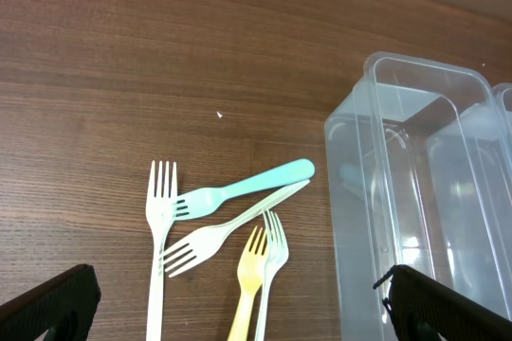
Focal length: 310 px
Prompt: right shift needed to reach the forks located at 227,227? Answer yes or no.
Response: No.

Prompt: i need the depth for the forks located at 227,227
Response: 281 mm.

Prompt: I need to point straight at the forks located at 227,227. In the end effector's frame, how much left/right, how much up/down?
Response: Left by 14 mm, then down by 98 mm.

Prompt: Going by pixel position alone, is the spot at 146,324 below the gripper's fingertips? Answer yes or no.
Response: Yes.

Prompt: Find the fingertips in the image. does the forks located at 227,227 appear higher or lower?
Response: Higher.

